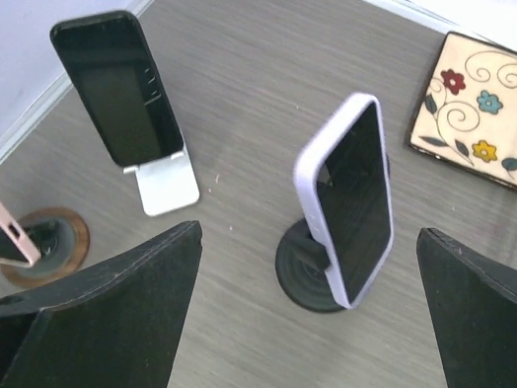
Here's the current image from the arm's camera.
The distance separating the slim rectangular phone at <18, 251> from the fingertips is 33.1 cm.
